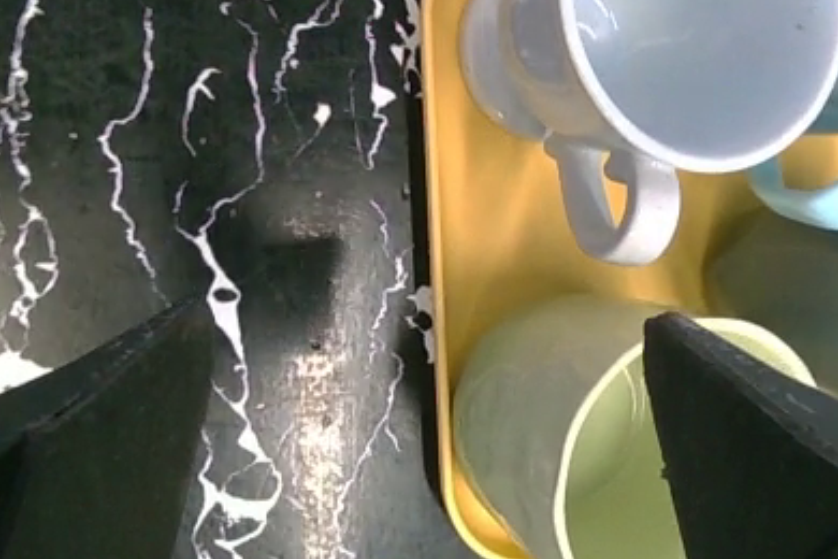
Q1. In the photo, is the yellow tray near (503,252) right or left of the mug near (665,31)?
A1. left

Q2. Up or down: where is the mug in the image relative to the yellow tray near (503,252)?
A2. up

Q3. would the gripper's fingertips end up beyond the yellow tray near (503,252) after going 61 millimeters forward? True or false?
A3. false

